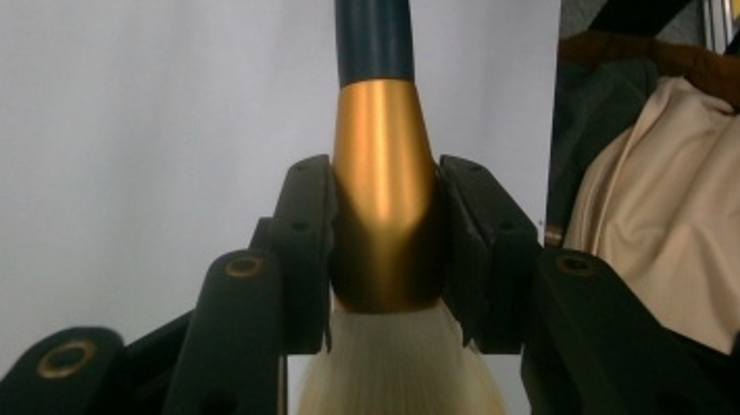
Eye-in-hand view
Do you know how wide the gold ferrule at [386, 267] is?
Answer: 18 mm
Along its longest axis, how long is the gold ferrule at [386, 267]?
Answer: 41 mm
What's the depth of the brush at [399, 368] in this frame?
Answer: 74 mm
